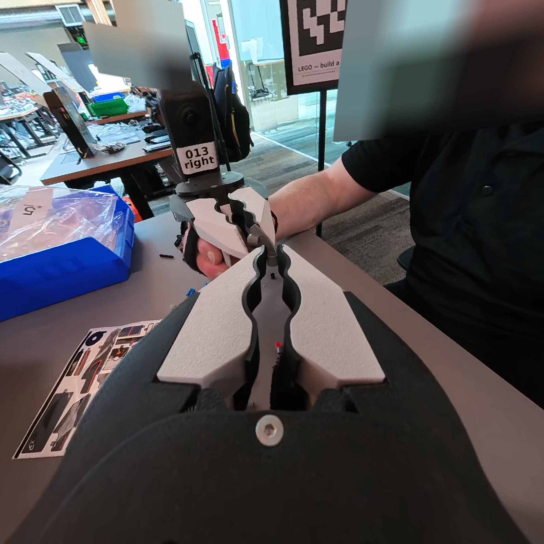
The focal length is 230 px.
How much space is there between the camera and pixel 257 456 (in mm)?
45

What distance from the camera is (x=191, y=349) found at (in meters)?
0.071

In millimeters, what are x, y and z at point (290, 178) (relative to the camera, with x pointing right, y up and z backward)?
(198, 1016, -2470)

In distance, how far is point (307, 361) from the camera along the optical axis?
68 millimetres

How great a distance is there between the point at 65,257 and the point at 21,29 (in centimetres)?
758.9

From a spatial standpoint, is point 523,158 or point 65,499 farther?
point 523,158

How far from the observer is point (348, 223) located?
1.775 meters

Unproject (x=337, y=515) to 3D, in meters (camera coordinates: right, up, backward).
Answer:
(0.011, -0.041, -0.039)

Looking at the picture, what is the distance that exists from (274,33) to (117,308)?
3538 mm

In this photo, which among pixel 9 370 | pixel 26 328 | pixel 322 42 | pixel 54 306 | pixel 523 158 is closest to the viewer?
pixel 523 158

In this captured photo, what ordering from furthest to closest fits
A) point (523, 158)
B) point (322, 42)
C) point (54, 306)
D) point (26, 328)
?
1. point (322, 42)
2. point (54, 306)
3. point (26, 328)
4. point (523, 158)

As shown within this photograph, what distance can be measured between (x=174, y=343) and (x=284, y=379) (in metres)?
0.210

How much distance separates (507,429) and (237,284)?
28.1 centimetres

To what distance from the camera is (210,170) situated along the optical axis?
0.260 m

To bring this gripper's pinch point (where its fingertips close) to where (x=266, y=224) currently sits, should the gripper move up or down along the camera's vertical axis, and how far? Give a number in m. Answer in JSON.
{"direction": "up", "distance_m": 0.020}

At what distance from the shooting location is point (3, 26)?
4194 millimetres

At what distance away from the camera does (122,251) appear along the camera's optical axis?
15.22 inches

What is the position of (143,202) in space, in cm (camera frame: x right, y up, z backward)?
(-85.9, 46.3, -152.6)

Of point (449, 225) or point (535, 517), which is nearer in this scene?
point (535, 517)

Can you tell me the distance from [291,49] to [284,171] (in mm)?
1978

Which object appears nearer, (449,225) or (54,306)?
(449,225)

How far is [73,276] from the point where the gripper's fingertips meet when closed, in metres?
0.377

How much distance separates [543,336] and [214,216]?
41.6 cm

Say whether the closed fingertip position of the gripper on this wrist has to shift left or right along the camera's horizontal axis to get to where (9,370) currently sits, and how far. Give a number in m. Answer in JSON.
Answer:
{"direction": "left", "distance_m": 0.348}

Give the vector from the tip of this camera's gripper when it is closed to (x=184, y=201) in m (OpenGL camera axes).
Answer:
(-0.083, 0.051, -0.063)

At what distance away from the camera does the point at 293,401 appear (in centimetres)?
23.8

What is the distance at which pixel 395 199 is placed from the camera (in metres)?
1.938
